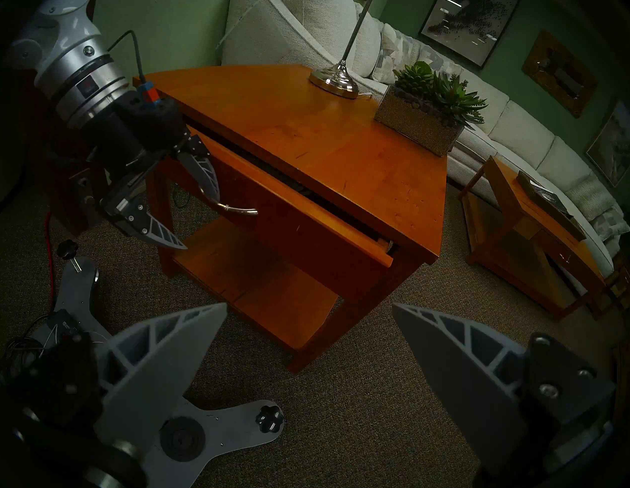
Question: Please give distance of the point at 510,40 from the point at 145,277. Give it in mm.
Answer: 3613 millimetres or so.

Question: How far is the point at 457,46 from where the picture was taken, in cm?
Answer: 211.9 centimetres from the camera.

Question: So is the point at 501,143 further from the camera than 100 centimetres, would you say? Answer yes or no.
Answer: yes

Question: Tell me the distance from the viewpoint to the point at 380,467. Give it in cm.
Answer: Somewhere near 60.4 centimetres.

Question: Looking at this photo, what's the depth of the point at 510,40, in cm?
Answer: The camera is 185.9 centimetres from the point at 510,40.

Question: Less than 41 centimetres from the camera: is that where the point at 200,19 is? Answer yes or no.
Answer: no

